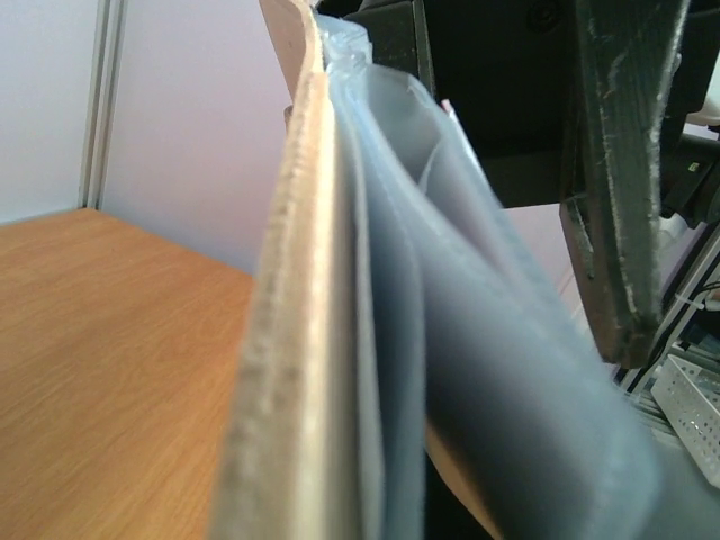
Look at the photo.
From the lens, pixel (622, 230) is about 66 mm away.
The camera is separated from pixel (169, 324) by 572 mm.
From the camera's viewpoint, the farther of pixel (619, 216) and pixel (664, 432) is pixel (664, 432).
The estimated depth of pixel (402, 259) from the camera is 61 mm.
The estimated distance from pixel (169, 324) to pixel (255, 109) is 375 mm.
